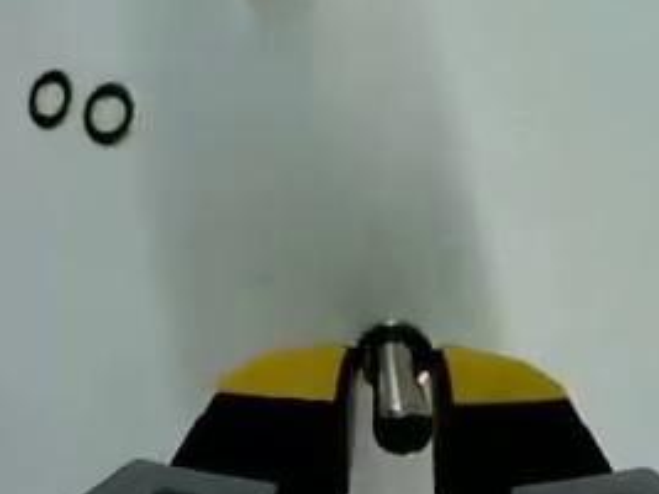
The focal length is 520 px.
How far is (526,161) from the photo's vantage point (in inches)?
5.28

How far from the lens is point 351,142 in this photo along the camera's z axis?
139 mm

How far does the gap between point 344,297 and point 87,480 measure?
0.360ft

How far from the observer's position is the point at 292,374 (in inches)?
3.85

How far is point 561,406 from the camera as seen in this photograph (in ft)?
0.271

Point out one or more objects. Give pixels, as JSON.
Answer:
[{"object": "small bolt", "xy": [398, 398]}]

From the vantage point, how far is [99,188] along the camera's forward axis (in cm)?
14.7

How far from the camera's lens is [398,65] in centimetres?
13.7

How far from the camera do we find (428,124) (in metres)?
0.136

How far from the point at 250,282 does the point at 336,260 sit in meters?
0.024

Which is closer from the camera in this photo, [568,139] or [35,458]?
[568,139]

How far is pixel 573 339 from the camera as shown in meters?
0.135

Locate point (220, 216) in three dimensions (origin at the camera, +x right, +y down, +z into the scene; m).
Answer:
(-0.030, -0.008, 0.143)

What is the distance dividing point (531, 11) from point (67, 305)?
166 millimetres

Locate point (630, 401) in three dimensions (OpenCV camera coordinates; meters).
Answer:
(0.086, 0.051, 0.134)

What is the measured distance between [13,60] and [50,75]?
2.0cm
